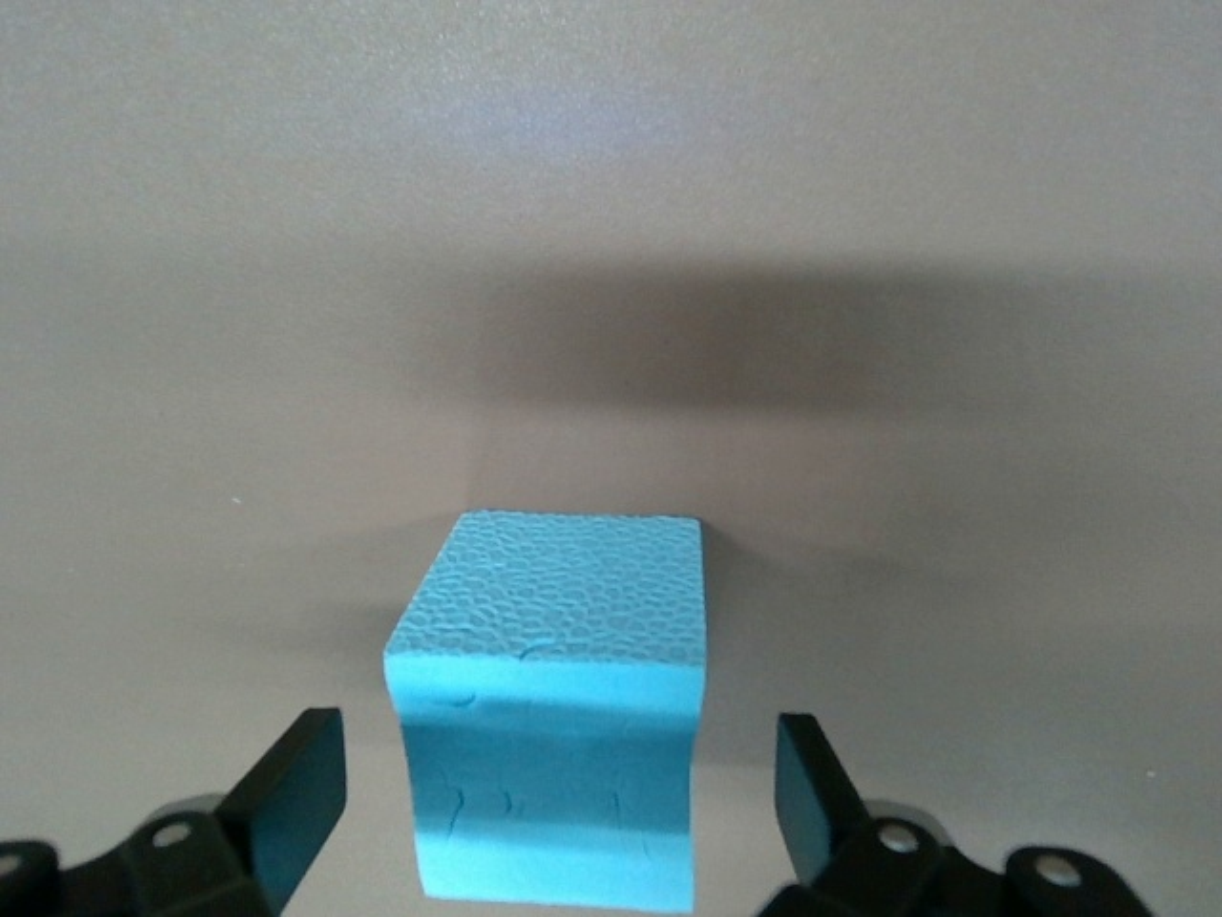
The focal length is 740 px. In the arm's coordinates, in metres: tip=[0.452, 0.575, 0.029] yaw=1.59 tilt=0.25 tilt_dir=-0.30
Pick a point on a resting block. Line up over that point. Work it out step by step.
Resting block: at (545, 650)
Going straight down, the gripper lands at: (567, 730)
Gap right in the picture ~ 0.000 m
Gap up in the picture ~ 0.030 m
Picture right, in the arm's axes = (cos(yaw), sin(yaw)) = (cos(1.59), sin(1.59)) = (-0.019, 1.000)
Picture up, in the arm's axes = (-sin(yaw), cos(yaw)) = (-1.000, -0.019)
Move = gap right * picture right + gap up * picture up = 0.000 * (-0.019, 1.000) + 0.030 * (-1.000, -0.019) = (-0.030, -0.001) m
New position = tip + move = (0.452, 0.575) + (-0.030, -0.001) = (0.422, 0.574) m
Length of the move = sqrt((-0.030)**2 + (-0.001)**2) = 0.030 m
Lined up to begin with (within 0.02 m)? 0.030 >= 0.02, so no
